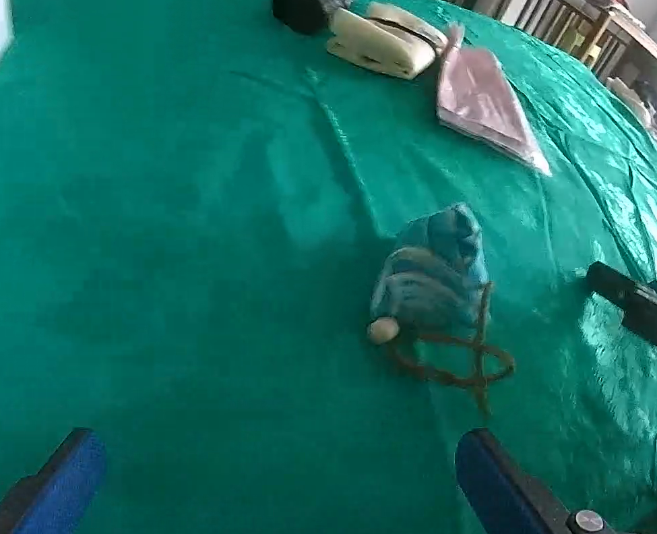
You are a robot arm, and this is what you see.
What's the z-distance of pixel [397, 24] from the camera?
301 mm
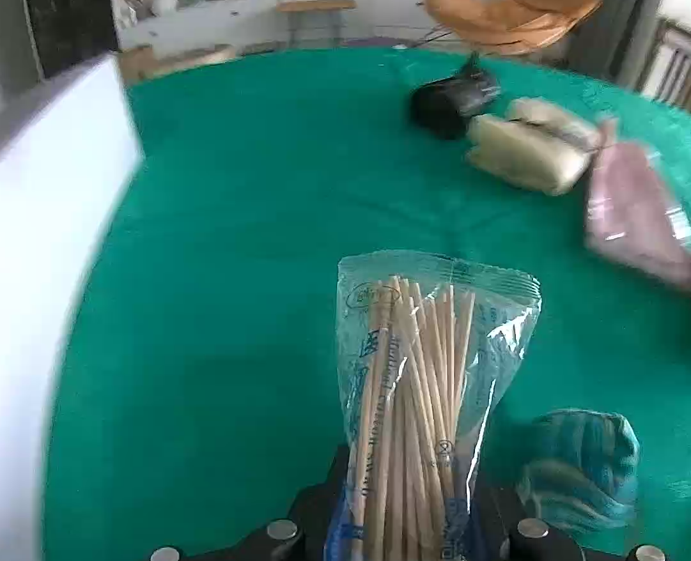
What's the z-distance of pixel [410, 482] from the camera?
89 mm
